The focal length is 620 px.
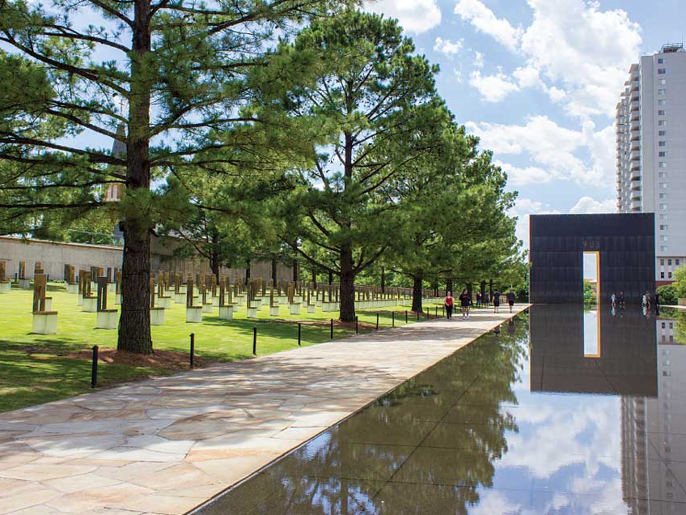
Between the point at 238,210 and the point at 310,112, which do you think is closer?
the point at 238,210

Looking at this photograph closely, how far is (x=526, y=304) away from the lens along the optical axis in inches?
3024

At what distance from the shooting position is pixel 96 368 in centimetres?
981

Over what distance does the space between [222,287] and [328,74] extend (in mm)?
12725

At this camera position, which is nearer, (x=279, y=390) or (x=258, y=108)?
(x=279, y=390)

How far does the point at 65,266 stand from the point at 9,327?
602 inches

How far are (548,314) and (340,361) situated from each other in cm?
3545

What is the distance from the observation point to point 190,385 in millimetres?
10244

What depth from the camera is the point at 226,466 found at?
5.57m

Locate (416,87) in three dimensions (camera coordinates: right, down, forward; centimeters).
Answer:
(284, -660, 2433)

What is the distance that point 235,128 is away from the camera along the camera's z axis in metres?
12.3

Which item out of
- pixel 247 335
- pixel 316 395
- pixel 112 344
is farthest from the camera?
pixel 247 335

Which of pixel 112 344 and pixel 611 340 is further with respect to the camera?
pixel 611 340

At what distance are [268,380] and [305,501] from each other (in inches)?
250

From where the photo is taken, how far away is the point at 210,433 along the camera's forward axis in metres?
6.88

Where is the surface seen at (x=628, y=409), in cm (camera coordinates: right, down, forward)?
(381, 203, 844)

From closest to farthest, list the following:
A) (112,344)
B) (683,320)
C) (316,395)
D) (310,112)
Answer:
1. (316,395)
2. (112,344)
3. (310,112)
4. (683,320)

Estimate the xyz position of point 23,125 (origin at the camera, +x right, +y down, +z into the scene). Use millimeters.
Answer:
(-6418, -2660, 12336)

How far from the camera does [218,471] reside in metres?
5.42

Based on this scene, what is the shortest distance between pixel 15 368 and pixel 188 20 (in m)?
8.17

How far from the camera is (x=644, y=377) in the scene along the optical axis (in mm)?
11618

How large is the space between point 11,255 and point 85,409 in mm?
28530

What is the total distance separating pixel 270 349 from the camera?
16.1 m
